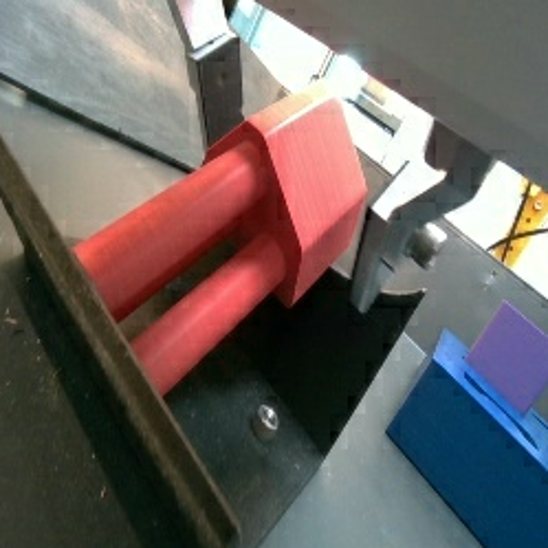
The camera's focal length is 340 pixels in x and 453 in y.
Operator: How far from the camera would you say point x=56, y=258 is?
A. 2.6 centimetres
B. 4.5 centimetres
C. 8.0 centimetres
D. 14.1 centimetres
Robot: C. 8.0 centimetres
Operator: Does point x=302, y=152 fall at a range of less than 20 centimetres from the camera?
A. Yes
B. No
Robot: A. Yes
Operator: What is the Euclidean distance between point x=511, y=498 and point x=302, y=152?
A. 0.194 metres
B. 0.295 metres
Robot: A. 0.194 metres
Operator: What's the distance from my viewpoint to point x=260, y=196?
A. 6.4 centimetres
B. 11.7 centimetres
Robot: B. 11.7 centimetres
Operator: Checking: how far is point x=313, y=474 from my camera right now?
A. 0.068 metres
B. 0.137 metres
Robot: B. 0.137 metres
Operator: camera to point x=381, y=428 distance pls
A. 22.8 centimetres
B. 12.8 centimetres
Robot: A. 22.8 centimetres
